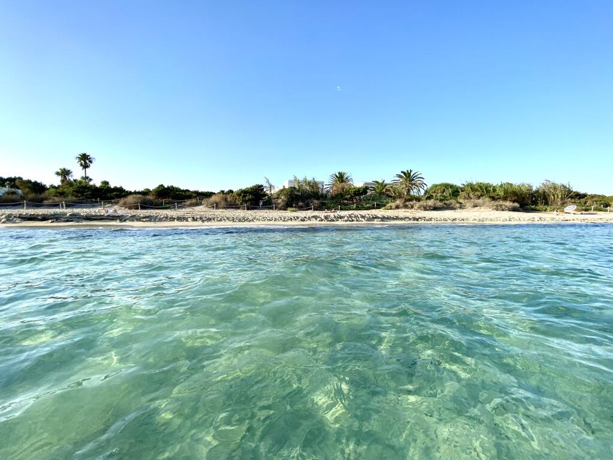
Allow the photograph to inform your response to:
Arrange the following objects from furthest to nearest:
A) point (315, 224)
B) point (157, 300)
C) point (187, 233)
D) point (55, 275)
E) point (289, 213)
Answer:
1. point (289, 213)
2. point (315, 224)
3. point (187, 233)
4. point (55, 275)
5. point (157, 300)

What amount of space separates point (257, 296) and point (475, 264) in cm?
702

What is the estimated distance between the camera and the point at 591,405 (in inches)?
103

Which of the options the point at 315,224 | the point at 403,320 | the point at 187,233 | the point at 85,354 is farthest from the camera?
the point at 315,224

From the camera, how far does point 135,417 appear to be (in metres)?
2.48

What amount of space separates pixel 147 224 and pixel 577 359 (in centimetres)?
2190

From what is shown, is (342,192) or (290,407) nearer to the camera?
(290,407)

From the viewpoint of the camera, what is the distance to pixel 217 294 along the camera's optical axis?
226 inches

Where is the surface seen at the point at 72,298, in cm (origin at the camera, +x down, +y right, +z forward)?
(136, -466, 558)

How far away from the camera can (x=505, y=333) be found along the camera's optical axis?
13.3 ft

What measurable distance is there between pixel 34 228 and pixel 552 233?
33.1 metres

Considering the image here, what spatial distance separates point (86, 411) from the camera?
8.39ft

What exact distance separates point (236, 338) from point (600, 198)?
184 feet

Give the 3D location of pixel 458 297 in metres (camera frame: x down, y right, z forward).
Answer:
(1.35, 3.05, 5.64)

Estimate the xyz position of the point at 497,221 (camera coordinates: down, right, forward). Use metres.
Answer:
(-0.79, 17.18, 25.22)

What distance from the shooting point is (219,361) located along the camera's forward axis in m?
3.37

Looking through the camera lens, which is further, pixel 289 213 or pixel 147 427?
pixel 289 213

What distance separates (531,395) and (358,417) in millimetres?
1781

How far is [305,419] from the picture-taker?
8.11ft

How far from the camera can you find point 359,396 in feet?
9.03

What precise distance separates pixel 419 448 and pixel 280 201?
3005 centimetres

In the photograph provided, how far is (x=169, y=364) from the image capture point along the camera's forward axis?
10.9 ft

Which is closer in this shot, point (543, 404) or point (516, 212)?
point (543, 404)
